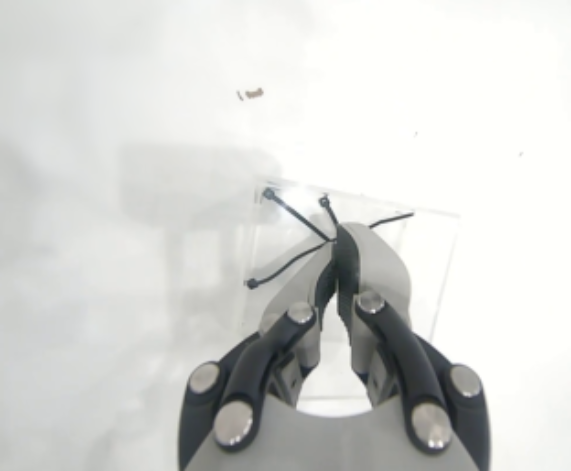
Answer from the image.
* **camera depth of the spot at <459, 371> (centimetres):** 6.2
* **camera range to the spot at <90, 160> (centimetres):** 13.8
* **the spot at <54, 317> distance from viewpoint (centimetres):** 15.1
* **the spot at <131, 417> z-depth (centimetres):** 16.3
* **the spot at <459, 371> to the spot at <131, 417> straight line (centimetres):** 17.5
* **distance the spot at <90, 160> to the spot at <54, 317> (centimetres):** 7.8
